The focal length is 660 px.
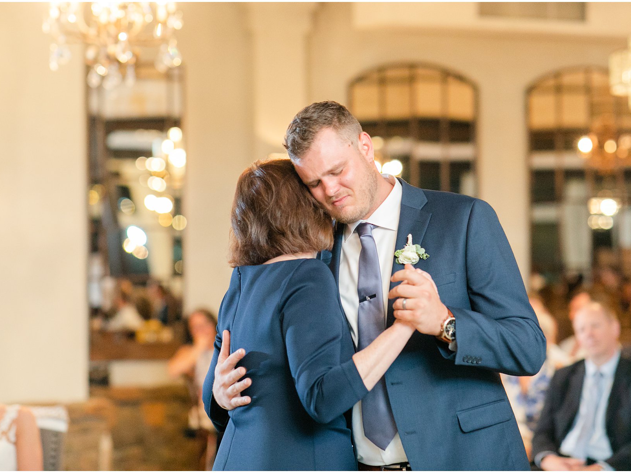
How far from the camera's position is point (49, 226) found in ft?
16.3

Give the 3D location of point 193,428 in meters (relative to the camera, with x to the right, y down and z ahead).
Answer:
(-1.12, 1.77, 6.06)

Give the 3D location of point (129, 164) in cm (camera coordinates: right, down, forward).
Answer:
(-218, -85, 771)

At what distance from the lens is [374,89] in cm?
827

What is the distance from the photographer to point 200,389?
5780mm

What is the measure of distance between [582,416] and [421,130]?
5.09 m

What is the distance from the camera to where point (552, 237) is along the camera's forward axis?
8.47 meters

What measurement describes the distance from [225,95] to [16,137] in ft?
10.7

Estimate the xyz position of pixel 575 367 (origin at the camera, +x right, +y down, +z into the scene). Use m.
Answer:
(1.60, 0.81, 4.03)

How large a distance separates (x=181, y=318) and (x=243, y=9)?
12.4 ft

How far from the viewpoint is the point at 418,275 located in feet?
4.94

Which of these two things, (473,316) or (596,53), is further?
(596,53)

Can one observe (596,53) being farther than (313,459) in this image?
Yes

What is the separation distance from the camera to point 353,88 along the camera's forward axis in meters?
8.23

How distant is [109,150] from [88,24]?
141 cm

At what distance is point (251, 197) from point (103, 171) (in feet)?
21.0

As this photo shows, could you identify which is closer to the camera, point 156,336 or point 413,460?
point 413,460

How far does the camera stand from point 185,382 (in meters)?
7.19

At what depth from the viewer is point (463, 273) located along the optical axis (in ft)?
5.70

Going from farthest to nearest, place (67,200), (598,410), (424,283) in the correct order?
1. (67,200)
2. (598,410)
3. (424,283)

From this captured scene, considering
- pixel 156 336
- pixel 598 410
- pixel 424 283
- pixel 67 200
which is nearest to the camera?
pixel 424 283

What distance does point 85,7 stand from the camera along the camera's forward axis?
692 centimetres

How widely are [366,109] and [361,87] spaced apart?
0.28m
